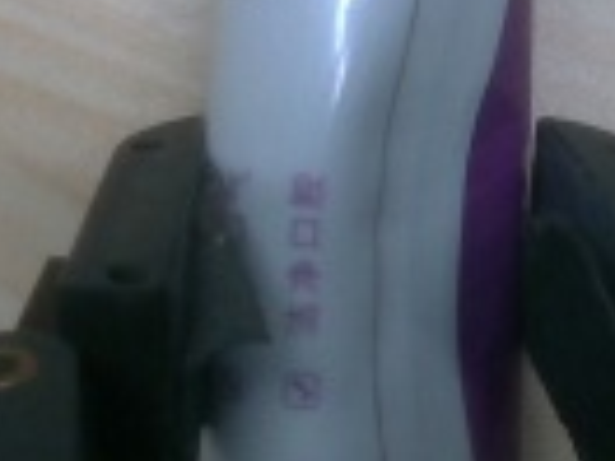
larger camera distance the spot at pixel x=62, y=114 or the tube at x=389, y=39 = spot at pixel x=62, y=114
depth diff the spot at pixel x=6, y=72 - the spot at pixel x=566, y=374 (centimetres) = 3.5
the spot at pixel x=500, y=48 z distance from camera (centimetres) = 8.4
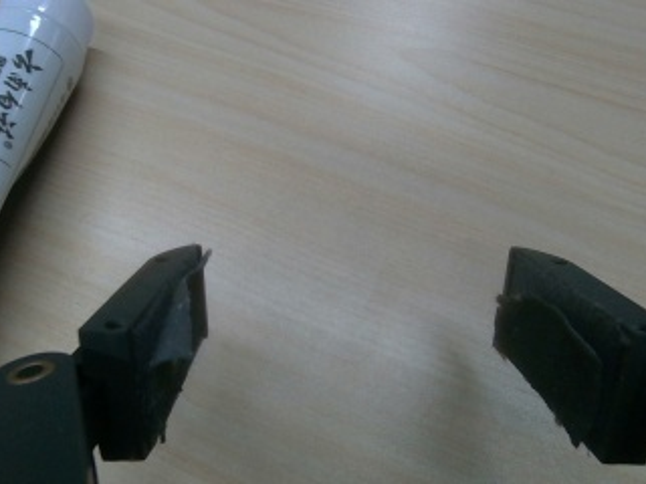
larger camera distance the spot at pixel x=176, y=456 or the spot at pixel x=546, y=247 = spot at pixel x=546, y=247
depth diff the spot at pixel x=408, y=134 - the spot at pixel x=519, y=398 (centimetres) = 3.9
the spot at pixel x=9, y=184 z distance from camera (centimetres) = 11.7
